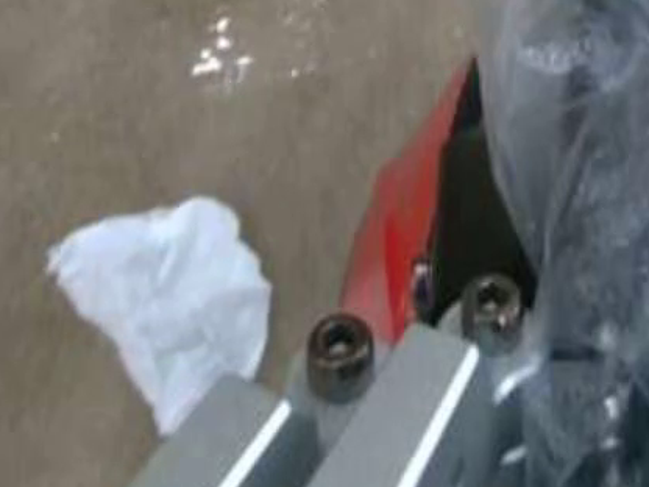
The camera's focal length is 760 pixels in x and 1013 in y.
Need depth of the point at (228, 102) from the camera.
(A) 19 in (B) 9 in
(A)
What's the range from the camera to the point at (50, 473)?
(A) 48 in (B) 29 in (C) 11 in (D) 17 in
(D)
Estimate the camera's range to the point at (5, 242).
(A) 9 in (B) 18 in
(B)
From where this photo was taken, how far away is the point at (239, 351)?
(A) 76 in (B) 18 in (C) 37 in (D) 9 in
(B)
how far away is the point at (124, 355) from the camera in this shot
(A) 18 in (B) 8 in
(A)
